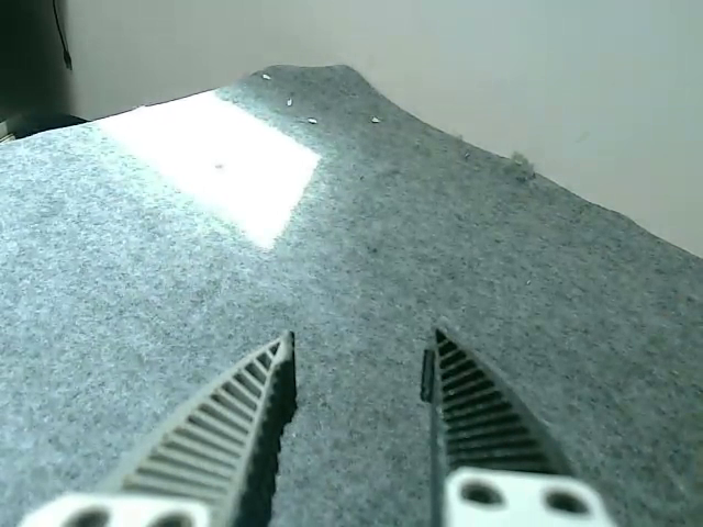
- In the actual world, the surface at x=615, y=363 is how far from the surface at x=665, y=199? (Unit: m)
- 0.158 meters
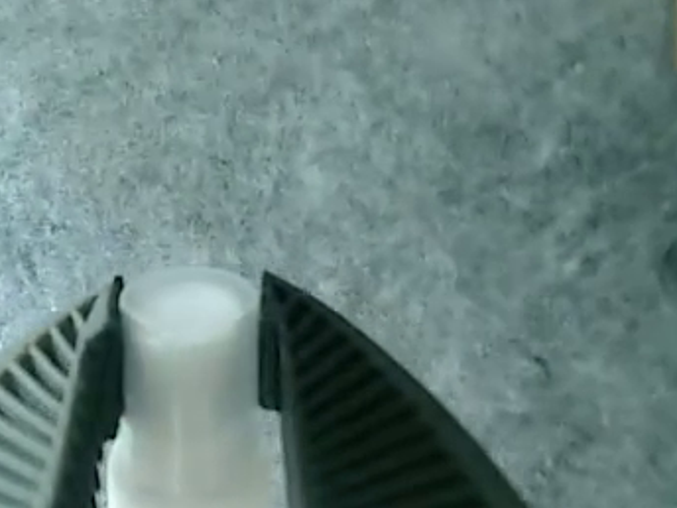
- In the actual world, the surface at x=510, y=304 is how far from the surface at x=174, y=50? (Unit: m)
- 0.121 meters
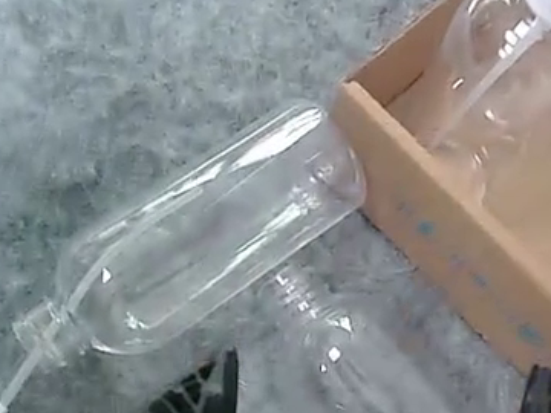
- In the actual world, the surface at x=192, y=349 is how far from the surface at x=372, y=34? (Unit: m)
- 0.151 meters
